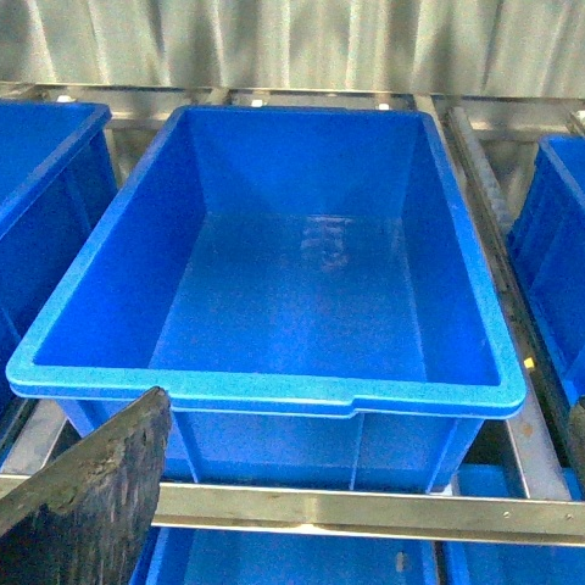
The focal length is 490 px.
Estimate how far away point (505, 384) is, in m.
0.324
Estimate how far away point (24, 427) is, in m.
0.453
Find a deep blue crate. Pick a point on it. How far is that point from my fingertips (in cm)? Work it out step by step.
Where the fingertips would meet: at (362, 402), depth ≈ 10.2 cm
Deep blue crate: at (284, 271), depth ≈ 67.8 cm
Forward = object depth - fingertip depth = 67.8 - 10.2 = 57.6 cm
Right of the fingertips ≈ -5.7 cm
Down from the fingertips ≈ -6.1 cm
Straight-line distance = sqrt(forward^2 + right^2 + down^2) = sqrt(57.6^2 + (-5.7)^2 + (-6.1)^2) = 58.2 cm
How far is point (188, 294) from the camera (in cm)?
63.3
